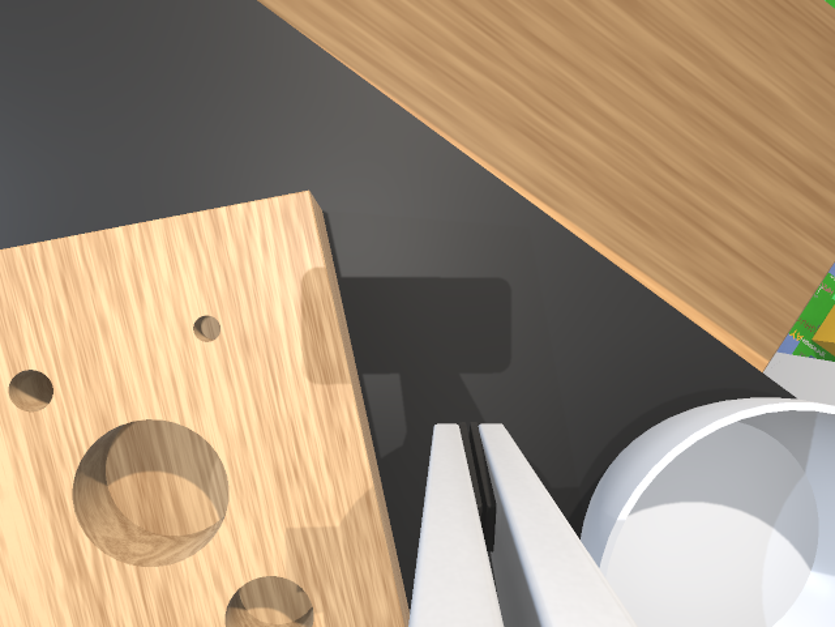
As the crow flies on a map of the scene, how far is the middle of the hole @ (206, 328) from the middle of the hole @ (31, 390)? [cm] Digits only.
6
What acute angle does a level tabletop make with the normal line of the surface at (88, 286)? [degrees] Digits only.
90
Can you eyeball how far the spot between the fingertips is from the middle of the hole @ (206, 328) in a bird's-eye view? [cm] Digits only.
7
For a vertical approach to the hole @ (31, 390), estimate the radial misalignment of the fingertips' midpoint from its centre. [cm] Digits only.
12
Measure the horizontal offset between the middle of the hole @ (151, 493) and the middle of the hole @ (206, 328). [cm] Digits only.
5
